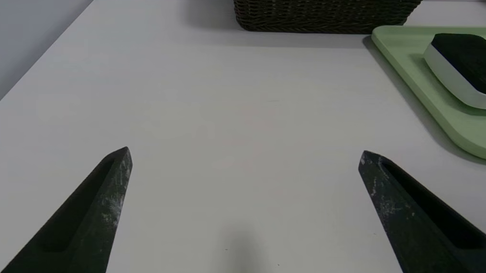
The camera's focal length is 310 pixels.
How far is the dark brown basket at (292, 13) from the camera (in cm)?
41.3
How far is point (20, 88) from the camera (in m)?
0.323
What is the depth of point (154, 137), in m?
0.269
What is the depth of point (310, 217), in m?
0.210
